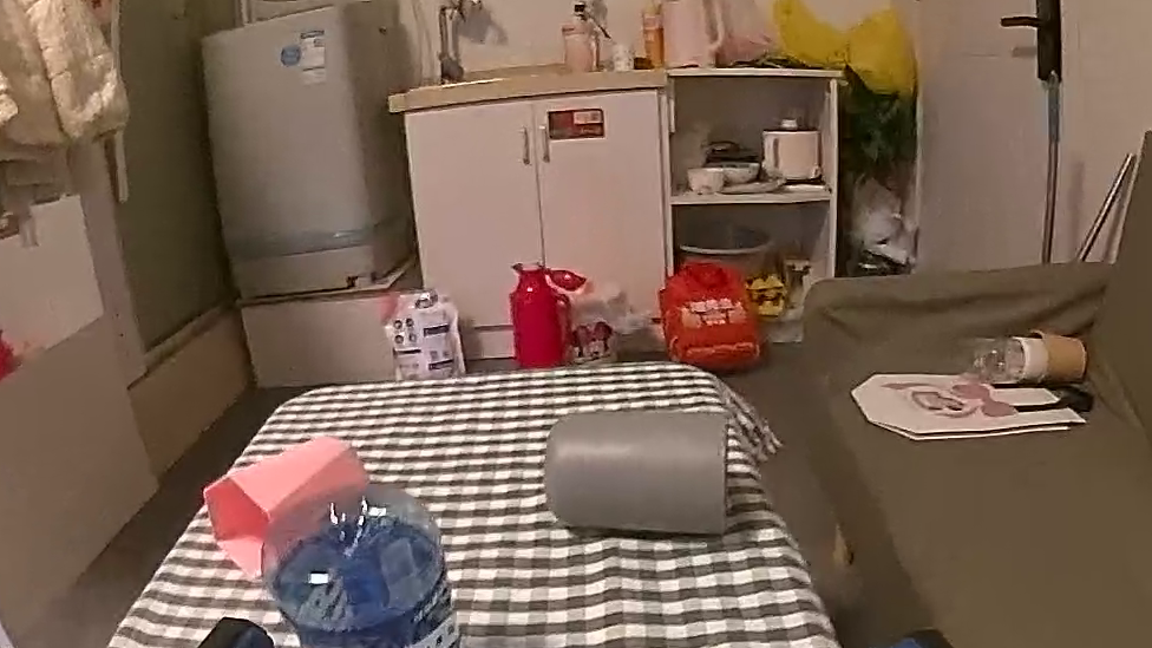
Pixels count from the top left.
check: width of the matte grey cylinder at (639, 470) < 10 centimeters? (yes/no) yes
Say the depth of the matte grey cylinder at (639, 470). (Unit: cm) 39.7 centimeters
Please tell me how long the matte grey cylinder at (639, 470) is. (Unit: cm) 10.1 centimeters
